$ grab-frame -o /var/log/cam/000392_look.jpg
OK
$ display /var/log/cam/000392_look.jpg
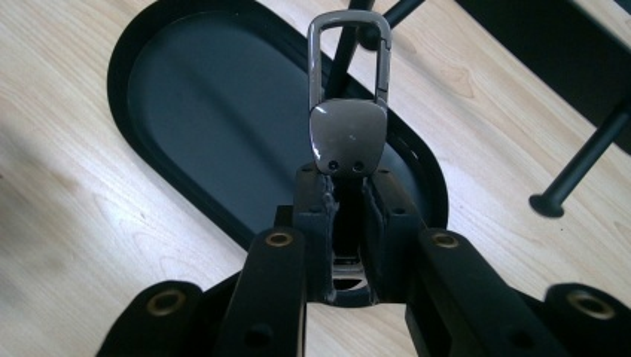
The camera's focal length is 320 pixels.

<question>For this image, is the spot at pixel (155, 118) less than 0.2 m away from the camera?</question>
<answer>No</answer>
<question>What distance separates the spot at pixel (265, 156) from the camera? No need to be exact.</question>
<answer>0.27 m</answer>
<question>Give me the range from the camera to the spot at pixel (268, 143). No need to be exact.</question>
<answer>0.27 m</answer>
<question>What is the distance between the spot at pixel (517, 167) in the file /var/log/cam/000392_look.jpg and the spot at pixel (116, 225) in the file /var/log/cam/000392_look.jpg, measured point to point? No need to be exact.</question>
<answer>0.35 m</answer>
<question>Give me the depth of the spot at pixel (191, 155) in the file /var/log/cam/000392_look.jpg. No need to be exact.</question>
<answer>0.27 m</answer>
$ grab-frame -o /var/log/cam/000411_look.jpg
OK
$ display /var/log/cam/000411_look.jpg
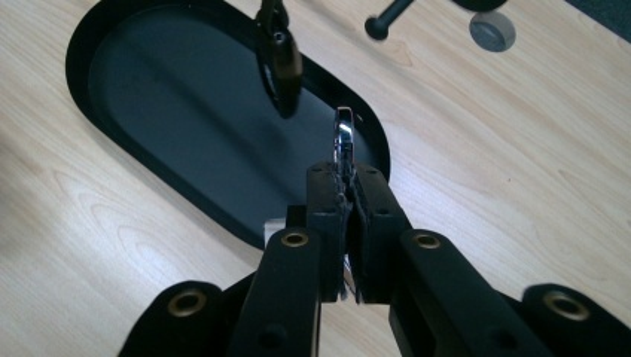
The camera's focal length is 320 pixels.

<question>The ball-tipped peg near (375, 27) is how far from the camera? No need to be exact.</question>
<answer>0.10 m</answer>
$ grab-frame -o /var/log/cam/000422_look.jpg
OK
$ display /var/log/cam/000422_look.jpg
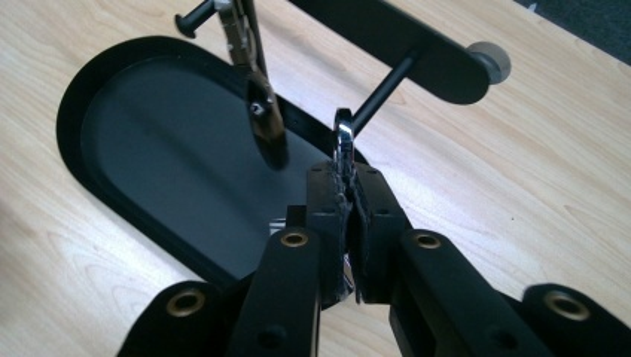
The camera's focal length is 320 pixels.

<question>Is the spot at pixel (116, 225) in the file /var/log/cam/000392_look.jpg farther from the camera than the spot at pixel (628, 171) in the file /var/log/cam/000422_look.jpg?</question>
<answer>No</answer>
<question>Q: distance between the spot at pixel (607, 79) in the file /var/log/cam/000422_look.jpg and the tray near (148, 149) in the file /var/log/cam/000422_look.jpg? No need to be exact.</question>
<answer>0.46 m</answer>
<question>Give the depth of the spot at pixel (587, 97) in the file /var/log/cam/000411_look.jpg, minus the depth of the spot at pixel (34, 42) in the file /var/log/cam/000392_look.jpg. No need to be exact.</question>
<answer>0.06 m</answer>
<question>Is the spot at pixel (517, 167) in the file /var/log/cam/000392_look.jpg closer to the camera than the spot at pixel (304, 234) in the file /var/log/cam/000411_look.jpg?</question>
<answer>No</answer>
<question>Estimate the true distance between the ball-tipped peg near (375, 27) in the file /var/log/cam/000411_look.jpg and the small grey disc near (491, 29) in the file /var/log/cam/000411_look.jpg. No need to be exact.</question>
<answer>0.30 m</answer>
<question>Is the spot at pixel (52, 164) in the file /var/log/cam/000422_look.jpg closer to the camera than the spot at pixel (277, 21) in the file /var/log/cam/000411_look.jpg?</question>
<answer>No</answer>
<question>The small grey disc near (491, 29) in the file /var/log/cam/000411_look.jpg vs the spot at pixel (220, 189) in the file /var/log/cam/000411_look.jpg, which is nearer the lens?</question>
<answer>The spot at pixel (220, 189) in the file /var/log/cam/000411_look.jpg</answer>
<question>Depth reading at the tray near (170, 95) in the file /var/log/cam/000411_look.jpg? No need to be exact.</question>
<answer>0.29 m</answer>
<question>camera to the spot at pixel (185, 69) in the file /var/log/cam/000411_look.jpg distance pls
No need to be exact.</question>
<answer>0.30 m</answer>
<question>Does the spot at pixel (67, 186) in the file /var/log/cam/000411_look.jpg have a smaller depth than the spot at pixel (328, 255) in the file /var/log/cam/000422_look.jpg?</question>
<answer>No</answer>
